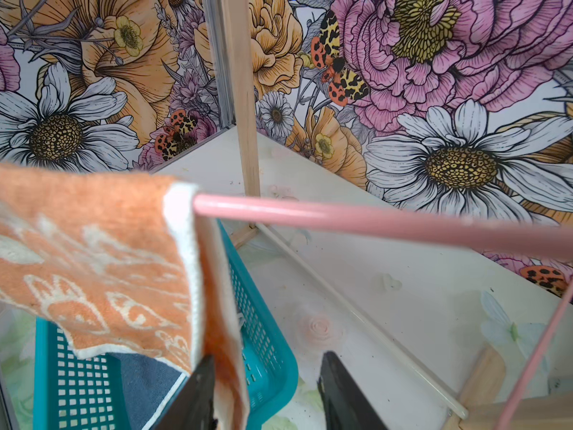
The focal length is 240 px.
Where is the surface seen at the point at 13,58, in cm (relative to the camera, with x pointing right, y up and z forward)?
(-46.2, 24.6, 38.1)

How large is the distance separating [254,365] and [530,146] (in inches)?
19.71

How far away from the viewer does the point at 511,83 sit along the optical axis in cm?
35.8

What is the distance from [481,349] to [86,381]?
568 mm

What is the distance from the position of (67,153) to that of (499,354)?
87.2cm

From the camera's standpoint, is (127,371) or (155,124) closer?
(127,371)

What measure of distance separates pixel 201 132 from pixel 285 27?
0.36 meters

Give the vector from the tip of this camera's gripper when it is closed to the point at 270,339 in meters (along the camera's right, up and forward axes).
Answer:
(-0.014, -0.087, 0.195)

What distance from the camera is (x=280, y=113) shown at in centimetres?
66.6

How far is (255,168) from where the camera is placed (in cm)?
39.5

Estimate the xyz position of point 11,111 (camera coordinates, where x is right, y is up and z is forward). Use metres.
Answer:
(-0.498, 0.176, 0.405)

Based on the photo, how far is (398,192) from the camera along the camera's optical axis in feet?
1.86

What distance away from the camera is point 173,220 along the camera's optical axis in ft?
0.22

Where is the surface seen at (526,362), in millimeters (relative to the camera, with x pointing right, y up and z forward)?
(355, -204, 377)

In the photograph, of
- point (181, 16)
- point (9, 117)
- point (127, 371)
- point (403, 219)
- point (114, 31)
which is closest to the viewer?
point (403, 219)

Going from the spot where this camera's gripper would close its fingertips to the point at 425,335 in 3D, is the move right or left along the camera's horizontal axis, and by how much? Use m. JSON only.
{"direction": "right", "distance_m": 0.228}

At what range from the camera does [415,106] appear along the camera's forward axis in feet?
1.47

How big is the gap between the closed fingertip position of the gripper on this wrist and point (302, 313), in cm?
33.1

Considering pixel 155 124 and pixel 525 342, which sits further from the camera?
pixel 155 124

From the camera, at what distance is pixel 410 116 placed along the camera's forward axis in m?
0.46

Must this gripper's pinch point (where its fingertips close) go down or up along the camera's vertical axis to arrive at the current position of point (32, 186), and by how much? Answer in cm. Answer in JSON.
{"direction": "up", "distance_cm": 6.3}

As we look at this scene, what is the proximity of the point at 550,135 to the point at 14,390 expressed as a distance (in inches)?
32.83

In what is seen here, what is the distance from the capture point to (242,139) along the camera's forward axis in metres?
0.35

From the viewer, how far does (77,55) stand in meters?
0.44

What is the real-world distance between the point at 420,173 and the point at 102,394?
2.064ft

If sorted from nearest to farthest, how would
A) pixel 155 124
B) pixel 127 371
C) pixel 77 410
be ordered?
pixel 77 410
pixel 127 371
pixel 155 124

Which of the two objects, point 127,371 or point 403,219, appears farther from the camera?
point 127,371
